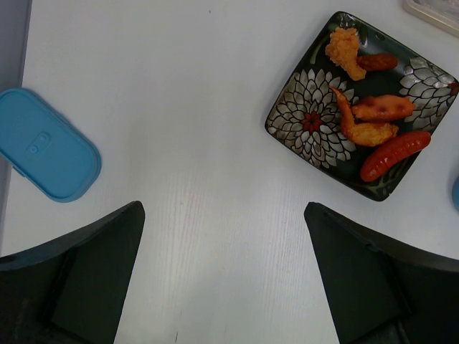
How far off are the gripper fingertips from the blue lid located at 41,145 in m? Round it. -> 0.38
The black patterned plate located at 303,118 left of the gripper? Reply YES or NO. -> NO.
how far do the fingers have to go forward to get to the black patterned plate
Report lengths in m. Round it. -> 0.22
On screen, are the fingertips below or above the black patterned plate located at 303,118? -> Below.
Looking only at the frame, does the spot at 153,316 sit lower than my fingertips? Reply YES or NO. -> YES.
